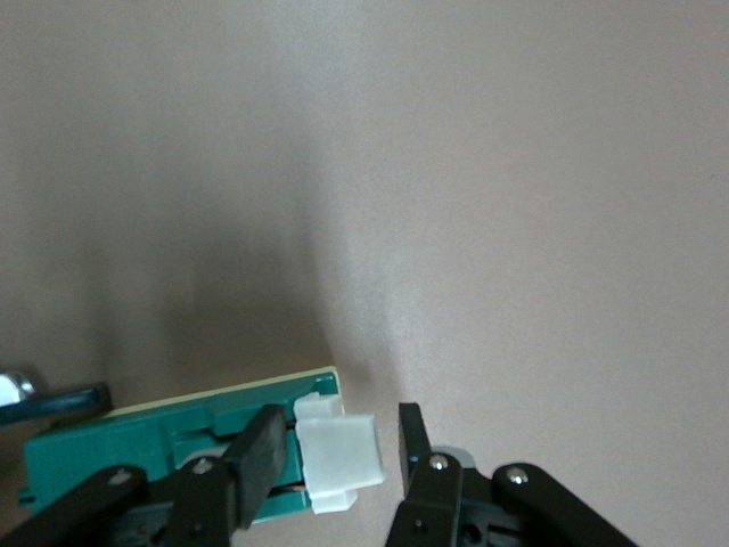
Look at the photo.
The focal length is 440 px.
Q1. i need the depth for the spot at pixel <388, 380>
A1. 212 mm

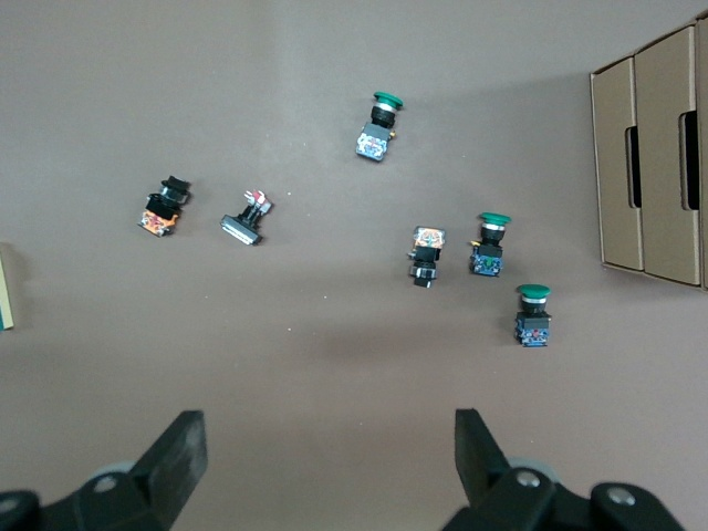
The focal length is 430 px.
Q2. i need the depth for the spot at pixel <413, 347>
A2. 589 mm

